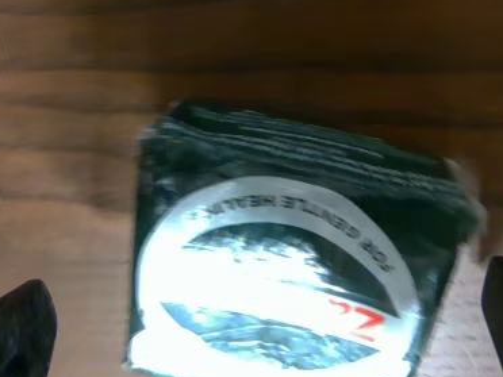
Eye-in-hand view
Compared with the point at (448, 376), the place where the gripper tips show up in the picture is higher.
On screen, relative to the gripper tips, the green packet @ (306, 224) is higher.
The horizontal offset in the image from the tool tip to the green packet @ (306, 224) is 0.4in to the right.
